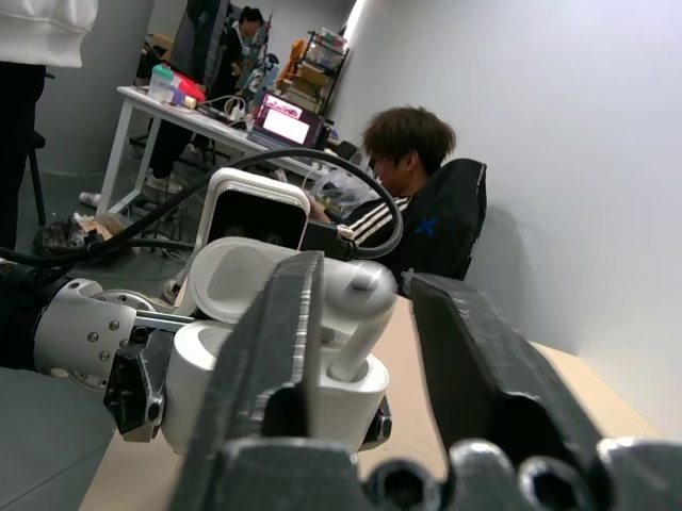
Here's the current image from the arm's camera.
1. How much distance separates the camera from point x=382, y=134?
1313 mm
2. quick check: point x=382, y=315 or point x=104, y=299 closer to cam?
point x=382, y=315
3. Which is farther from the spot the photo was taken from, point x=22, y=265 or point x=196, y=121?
point x=196, y=121
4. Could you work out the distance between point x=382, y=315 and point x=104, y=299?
209 mm
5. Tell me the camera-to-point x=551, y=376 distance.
63 mm
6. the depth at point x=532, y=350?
66 mm
